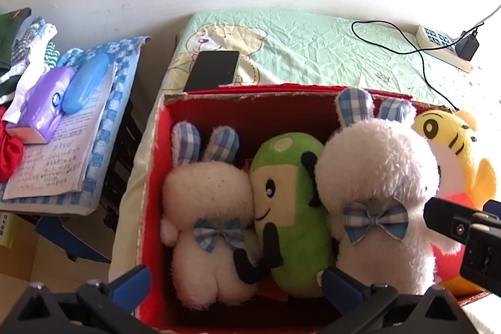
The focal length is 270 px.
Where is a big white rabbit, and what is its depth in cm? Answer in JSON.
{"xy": [380, 188], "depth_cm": 12.5}
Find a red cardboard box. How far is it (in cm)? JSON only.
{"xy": [156, 184], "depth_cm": 19.1}
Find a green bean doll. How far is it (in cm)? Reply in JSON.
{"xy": [295, 216], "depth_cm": 18.0}
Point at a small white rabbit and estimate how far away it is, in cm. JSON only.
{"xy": [209, 216], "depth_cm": 19.1}
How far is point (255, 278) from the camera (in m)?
0.195
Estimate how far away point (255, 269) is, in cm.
19.6
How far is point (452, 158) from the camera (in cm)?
16.0
